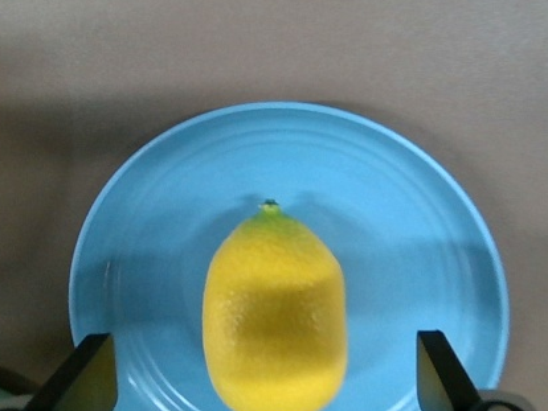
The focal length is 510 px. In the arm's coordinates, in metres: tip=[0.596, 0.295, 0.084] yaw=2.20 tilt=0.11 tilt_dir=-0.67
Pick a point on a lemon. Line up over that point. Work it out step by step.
Lemon: pixel (273, 311)
Spot straight below the gripper: (276, 309)
Offset right in the image ≈ -0.001 m
Offset up in the image ≈ -0.001 m
Image right, in the arm's axes = (cos(yaw), sin(yaw)) = (cos(2.20), sin(2.20)) = (-0.589, 0.808)
Image up, in the arm's axes = (-sin(yaw), cos(yaw)) = (-0.808, -0.589)
Move = offset right * image right + offset up * image up = -0.001 * (-0.589, 0.808) + (-0.001) * (-0.808, -0.589) = (0.001, 0.000) m
Goal = tip + move = (0.596, 0.295) + (0.001, 0.000) = (0.597, 0.295) m
Distance to move = sqrt(0.001^2 + 0.000^2) = 0.001 m
Lined up to begin with (within 0.02 m)? 0.001 < 0.02, so yes
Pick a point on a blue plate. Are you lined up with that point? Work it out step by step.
Blue plate: pixel (430, 230)
Spot straight below the gripper: (276, 309)
Offset right in the image ≈ 0.062 m
Offset up in the image ≈ 0.015 m
Image right, in the arm's axes = (cos(yaw), sin(yaw)) = (cos(2.20), sin(2.20)) = (-0.589, 0.808)
Image up, in the arm's axes = (-sin(yaw), cos(yaw)) = (-0.808, -0.589)
Move = offset right * image right + offset up * image up = 0.062 * (-0.589, 0.808) + 0.015 * (-0.808, -0.589) = (-0.049, 0.041) m
Goal = tip + move = (0.596, 0.295) + (-0.049, 0.041) = (0.547, 0.336) m
Distance to move = sqrt((-0.049)^2 + 0.041^2) = 0.064 m
Lined up (within 0.02 m)? 0.064 >= 0.02, so no
